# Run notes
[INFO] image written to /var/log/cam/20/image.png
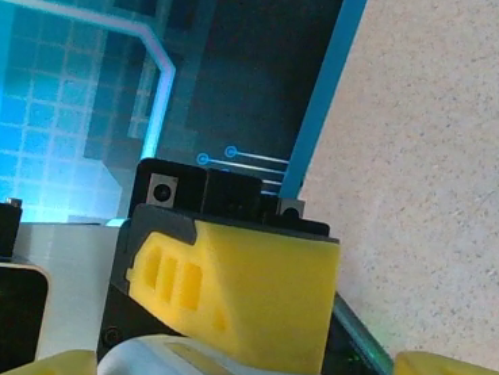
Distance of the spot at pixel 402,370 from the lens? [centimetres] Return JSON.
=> {"result_cm": 8.7}
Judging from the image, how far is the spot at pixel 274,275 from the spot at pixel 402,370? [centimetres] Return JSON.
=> {"result_cm": 3.2}
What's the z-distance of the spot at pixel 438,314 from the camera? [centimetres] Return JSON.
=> {"result_cm": 49.1}
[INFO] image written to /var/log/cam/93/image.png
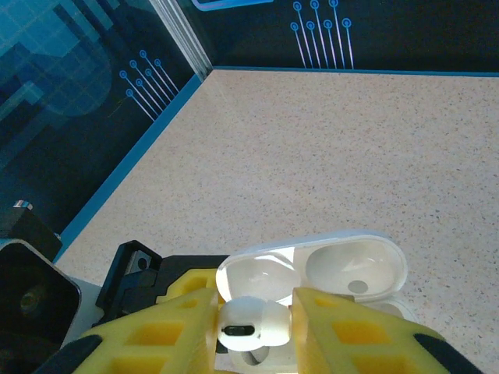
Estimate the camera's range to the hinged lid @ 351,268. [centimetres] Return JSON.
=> {"result_cm": 8.7}
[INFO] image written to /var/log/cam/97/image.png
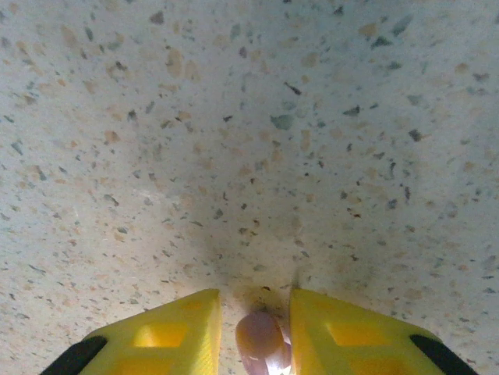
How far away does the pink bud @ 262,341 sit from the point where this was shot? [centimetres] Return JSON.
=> {"result_cm": 8.9}
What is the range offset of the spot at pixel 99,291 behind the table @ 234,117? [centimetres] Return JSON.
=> {"result_cm": 4.1}
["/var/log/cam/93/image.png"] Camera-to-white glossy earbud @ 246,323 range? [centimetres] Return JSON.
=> {"result_cm": 8.3}
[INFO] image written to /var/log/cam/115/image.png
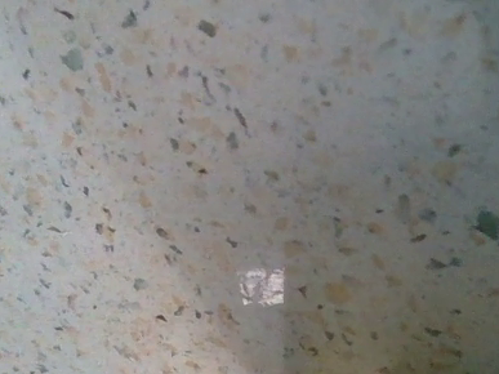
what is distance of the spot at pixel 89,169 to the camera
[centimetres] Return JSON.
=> {"result_cm": 9.8}
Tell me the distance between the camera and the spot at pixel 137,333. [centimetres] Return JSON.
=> {"result_cm": 10.9}
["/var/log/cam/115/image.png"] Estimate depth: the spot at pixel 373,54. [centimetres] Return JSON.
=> {"result_cm": 6.6}
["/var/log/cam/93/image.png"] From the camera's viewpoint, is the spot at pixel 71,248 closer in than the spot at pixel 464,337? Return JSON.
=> {"result": false}
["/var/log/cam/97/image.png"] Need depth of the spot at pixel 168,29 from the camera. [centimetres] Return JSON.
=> {"result_cm": 6.1}
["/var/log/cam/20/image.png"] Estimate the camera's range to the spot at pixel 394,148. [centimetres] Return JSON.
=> {"result_cm": 58.3}
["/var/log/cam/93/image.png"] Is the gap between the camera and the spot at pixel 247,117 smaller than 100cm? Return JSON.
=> {"result": true}
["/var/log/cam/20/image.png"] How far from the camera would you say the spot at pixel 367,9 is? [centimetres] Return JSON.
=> {"result_cm": 66.6}
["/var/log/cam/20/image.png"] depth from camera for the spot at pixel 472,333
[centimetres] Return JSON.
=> {"result_cm": 45.4}
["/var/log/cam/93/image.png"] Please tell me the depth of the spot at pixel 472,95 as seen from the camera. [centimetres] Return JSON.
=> {"result_cm": 45.6}
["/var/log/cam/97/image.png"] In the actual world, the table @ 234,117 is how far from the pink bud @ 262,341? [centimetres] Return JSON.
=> {"result_cm": 6.5}
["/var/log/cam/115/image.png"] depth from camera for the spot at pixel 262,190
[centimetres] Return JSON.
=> {"result_cm": 8.1}
